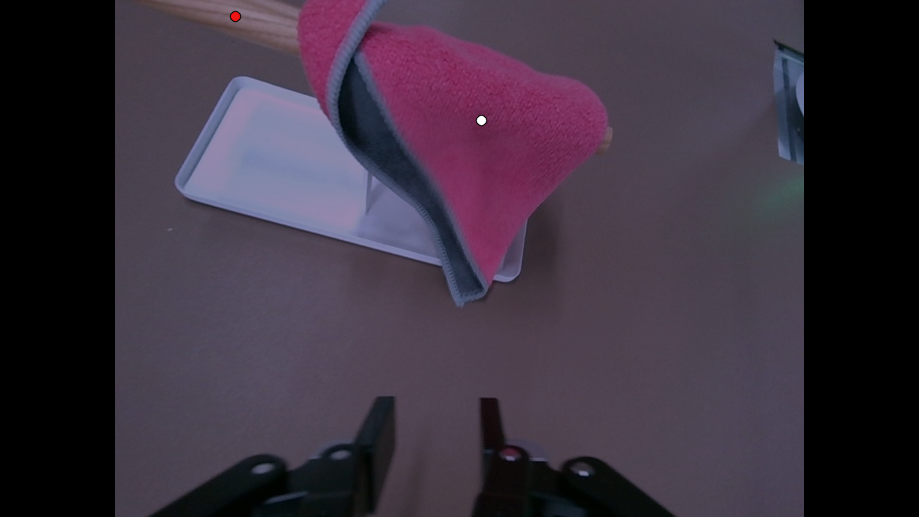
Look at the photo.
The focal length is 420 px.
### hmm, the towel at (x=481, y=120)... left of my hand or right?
right

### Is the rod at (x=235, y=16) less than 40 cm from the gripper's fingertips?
yes

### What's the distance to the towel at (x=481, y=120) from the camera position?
Close to 19.6 cm.

